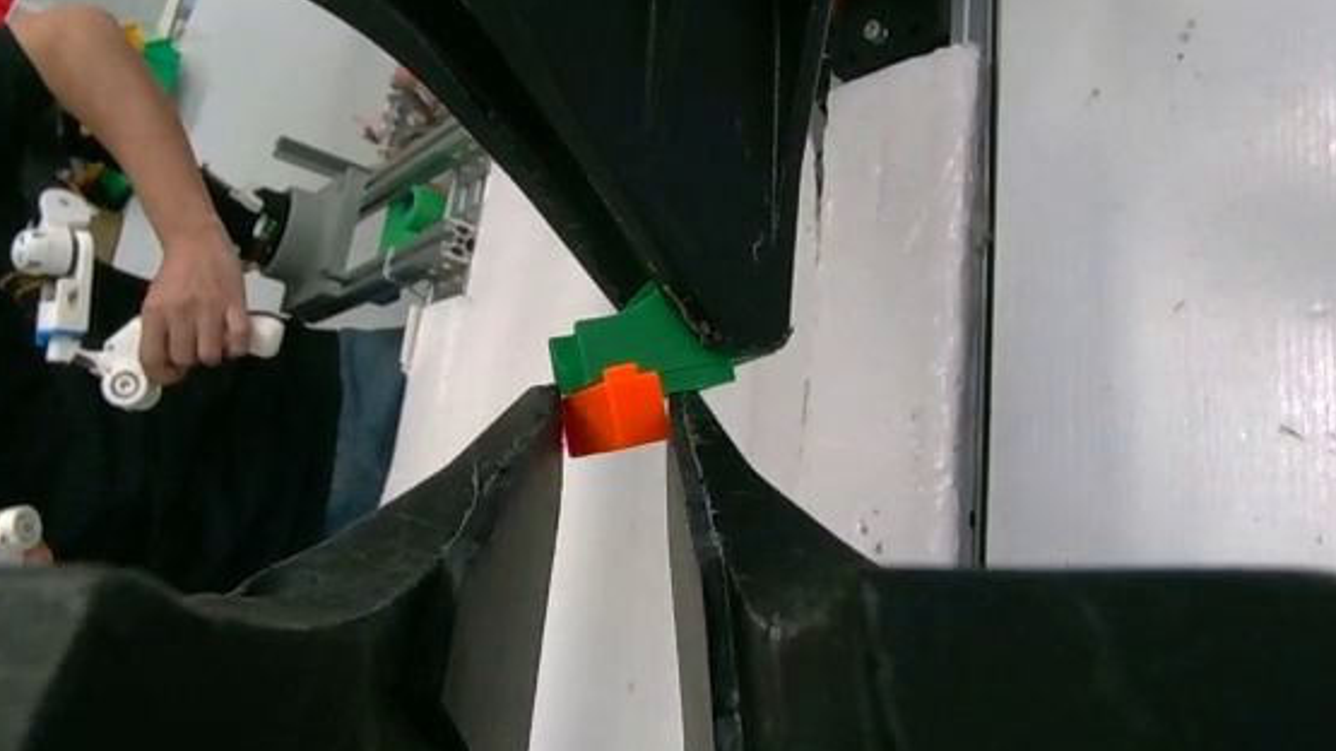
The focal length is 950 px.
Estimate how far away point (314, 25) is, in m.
2.261
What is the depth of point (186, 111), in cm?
204.1
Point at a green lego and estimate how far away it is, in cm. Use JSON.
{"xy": [651, 335], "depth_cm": 14.4}
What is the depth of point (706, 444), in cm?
11.7
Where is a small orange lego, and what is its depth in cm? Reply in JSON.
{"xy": [617, 412], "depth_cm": 13.1}
